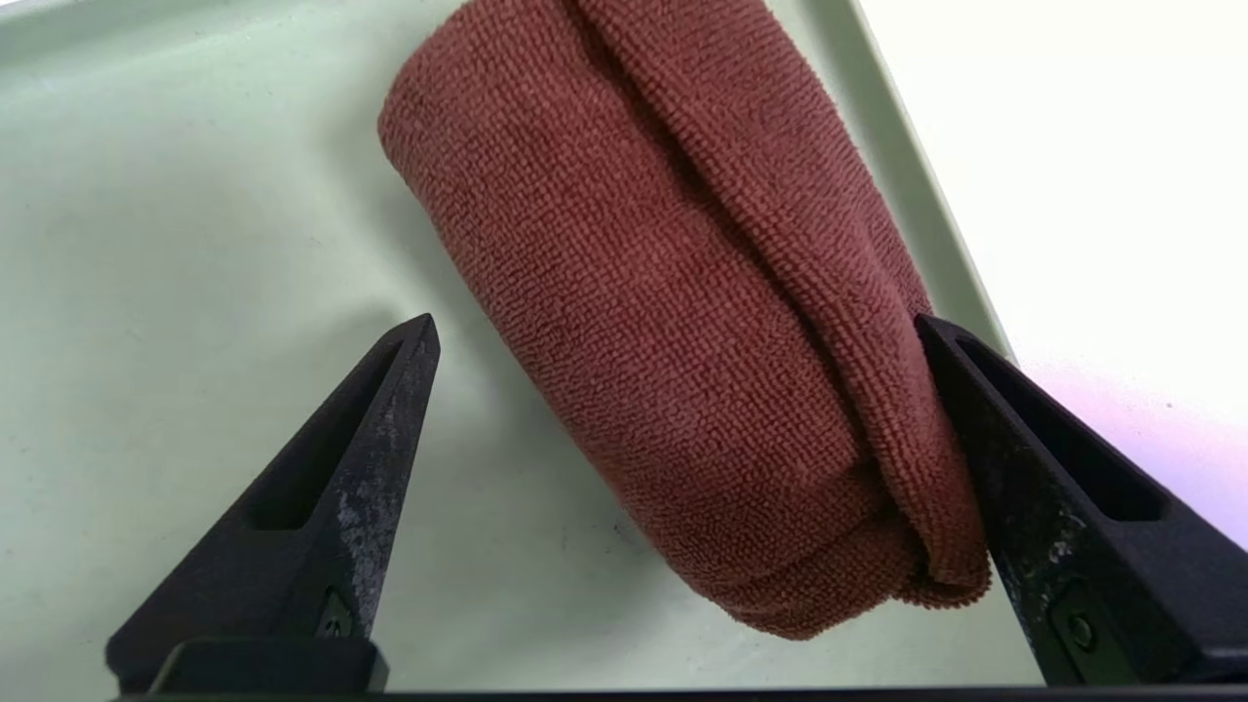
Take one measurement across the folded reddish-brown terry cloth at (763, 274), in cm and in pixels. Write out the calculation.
Actual size ≈ 7.2 cm
Edge pixels: (552, 408), (883, 199)
Size in pixels = √((883 - 552)² + (408 - 199)²) = 391 px
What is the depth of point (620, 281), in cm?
10.3
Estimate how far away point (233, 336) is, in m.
0.137
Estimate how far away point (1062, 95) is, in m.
0.182
